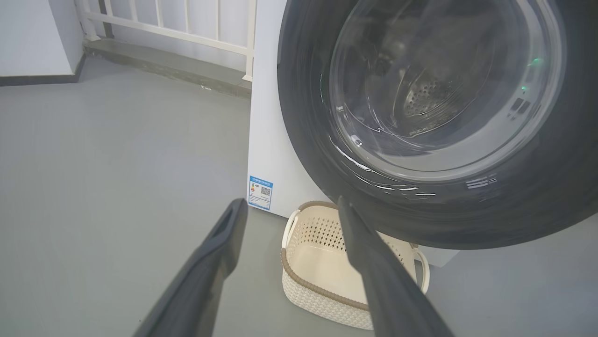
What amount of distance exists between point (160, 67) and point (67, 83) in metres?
0.43

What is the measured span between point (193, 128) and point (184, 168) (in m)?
0.26

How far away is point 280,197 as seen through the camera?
0.60 metres

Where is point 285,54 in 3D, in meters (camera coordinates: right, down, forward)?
(-0.022, -0.179, 0.380)

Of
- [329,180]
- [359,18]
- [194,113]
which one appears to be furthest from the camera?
[194,113]

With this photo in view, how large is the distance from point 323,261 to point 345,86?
0.42 metres

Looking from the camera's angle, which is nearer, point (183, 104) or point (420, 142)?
point (420, 142)

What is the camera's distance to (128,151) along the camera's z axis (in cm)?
75.5

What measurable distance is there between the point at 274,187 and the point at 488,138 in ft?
1.51

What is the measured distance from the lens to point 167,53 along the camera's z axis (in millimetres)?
1348

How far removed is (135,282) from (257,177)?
335mm

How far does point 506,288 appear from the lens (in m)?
0.59

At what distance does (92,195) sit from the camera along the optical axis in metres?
0.60

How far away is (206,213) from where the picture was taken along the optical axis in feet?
2.05

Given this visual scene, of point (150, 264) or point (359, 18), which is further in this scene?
point (150, 264)

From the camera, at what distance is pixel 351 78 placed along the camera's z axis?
41.8 cm

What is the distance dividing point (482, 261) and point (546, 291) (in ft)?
0.61

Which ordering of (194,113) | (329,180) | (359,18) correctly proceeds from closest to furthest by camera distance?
(359,18) < (329,180) < (194,113)

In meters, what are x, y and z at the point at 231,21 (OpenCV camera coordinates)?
(-0.325, -0.691, 1.108)

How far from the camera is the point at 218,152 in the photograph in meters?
0.84

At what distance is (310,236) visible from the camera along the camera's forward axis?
59.3cm

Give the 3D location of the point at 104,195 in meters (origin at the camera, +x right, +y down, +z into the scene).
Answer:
(-0.526, 0.092, 0.604)
